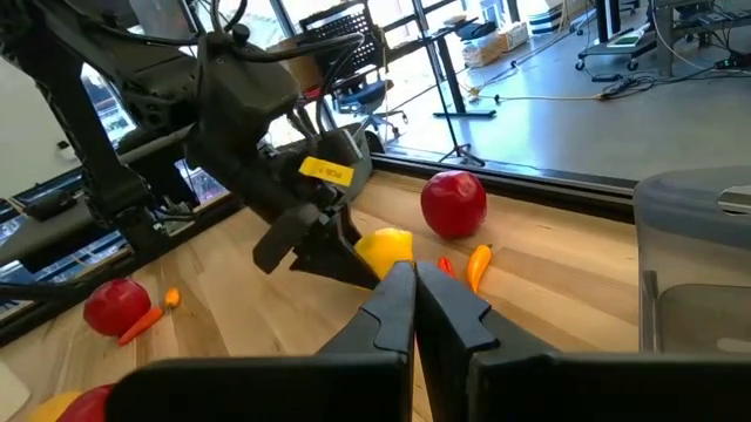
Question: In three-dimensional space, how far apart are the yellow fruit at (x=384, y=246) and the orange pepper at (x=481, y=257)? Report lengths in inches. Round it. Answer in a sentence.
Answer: The real-world distance between the yellow fruit at (x=384, y=246) and the orange pepper at (x=481, y=257) is approximately 3 in.

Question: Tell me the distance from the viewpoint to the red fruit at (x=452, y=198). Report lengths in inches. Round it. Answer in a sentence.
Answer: Looking through the camera, the red fruit at (x=452, y=198) is about 14 in away.

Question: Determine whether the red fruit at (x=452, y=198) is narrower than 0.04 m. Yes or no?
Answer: no

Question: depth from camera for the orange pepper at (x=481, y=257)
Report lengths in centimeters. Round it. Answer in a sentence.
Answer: From the viewpoint of this photo, the orange pepper at (x=481, y=257) is 33 cm away.

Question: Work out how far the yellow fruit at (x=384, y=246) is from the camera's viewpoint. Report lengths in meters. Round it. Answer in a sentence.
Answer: Along the camera's viewing axis, the yellow fruit at (x=384, y=246) is 0.33 m out.

